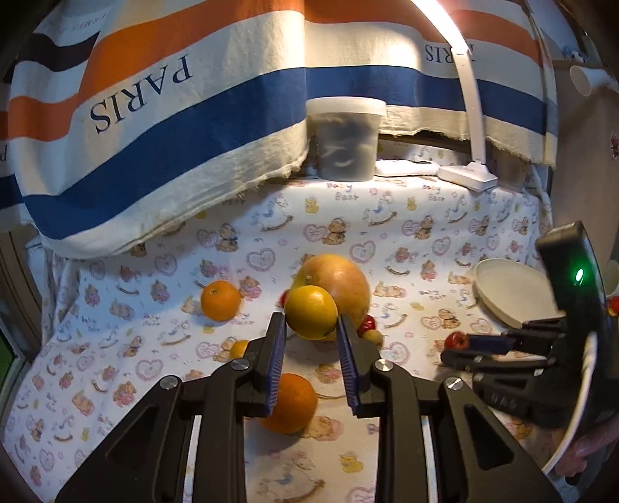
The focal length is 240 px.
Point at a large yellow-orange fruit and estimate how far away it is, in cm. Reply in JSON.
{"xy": [334, 273], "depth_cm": 20.8}
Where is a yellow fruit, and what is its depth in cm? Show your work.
Location: (310, 310)
Edges: (311, 285), (311, 339)
Size in pixels = 339 − 285 = 54 px
Real size ≈ 2.8 cm
Distance from the camera = focal length × real size ÷ size in pixels = 240 × 2.8 ÷ 54 = 12.4 cm
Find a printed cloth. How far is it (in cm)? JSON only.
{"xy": [140, 114], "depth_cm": 16.6}
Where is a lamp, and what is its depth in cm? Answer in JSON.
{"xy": [474, 175], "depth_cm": 28.2}
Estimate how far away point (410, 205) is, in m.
0.287
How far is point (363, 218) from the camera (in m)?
0.285
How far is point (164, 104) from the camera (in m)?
0.170
